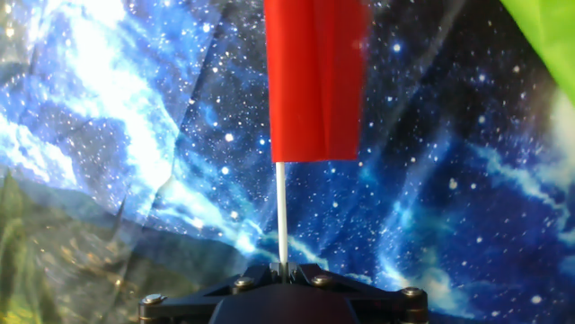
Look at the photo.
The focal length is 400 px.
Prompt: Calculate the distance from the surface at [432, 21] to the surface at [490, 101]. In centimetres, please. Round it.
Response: Roughly 9 cm.

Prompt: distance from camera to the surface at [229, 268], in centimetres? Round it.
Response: Roughly 49 cm.

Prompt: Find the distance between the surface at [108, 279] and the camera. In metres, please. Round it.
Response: Roughly 0.53 m.

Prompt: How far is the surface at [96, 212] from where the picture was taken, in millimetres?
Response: Roughly 516 mm.

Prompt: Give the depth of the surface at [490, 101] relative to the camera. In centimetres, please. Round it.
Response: Roughly 38 cm.

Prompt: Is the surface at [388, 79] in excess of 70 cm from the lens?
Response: Nope.

